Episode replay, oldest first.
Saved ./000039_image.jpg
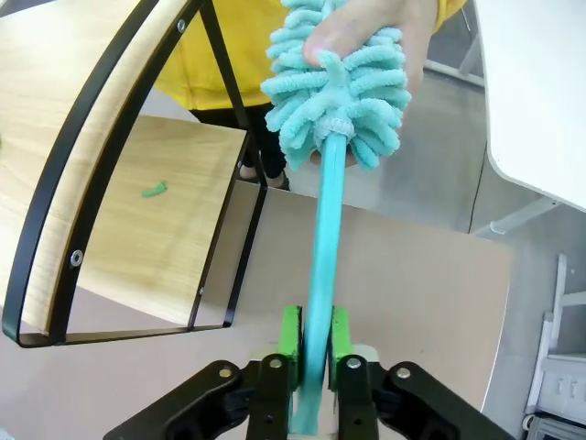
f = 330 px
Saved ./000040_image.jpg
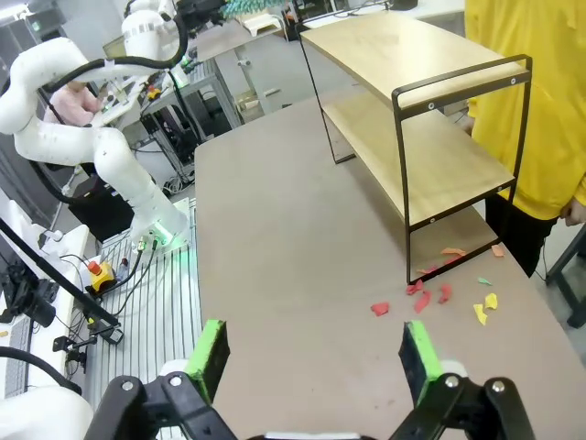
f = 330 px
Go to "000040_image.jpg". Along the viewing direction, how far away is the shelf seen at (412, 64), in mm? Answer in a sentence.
The camera sees the shelf seen at (412, 64) at a depth of 365 mm.

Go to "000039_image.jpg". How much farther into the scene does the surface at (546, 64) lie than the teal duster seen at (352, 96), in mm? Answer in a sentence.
The distance from the camera to the surface at (546, 64) minus the distance to the teal duster seen at (352, 96) comes out to 415 mm.

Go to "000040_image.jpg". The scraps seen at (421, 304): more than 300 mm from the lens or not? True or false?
True.

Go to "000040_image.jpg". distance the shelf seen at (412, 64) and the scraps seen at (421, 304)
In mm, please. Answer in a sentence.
The scraps seen at (421, 304) lie at a distance from the shelf seen at (412, 64) of about 376 mm.

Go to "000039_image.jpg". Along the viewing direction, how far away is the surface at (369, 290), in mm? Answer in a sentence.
The surface at (369, 290) appears at a camera distance of 438 mm.

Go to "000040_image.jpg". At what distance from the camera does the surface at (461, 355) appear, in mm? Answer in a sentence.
Judging by eye, the surface at (461, 355) is 440 mm from the camera.

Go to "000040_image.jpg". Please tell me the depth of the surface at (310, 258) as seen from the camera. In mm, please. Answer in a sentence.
The surface at (310, 258) appears at a camera distance of 658 mm.

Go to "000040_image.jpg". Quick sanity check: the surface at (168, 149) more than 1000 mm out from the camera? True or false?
True.

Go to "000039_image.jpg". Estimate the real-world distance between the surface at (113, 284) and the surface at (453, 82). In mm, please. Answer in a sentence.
The 3D distance between the surface at (113, 284) and the surface at (453, 82) comes to 1803 mm.

